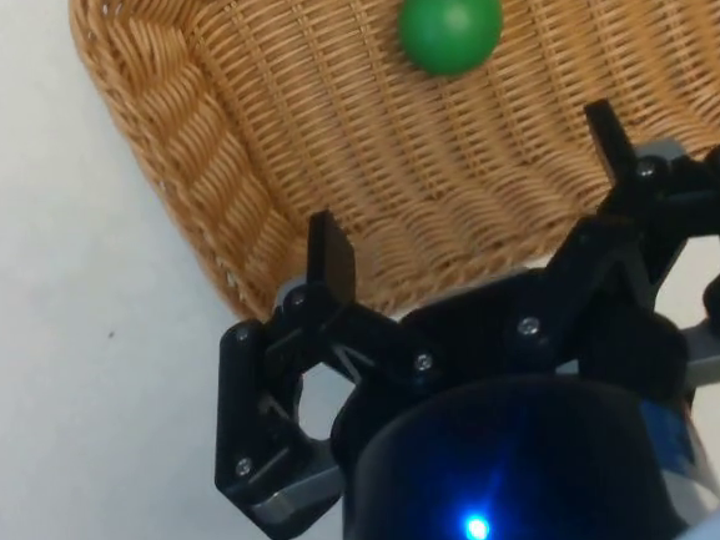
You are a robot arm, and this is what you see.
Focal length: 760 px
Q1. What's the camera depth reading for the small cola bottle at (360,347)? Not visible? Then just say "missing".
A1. missing

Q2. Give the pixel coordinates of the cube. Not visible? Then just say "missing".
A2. missing

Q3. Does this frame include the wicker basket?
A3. yes

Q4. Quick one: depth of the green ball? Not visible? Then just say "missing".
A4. about 33.2 centimetres

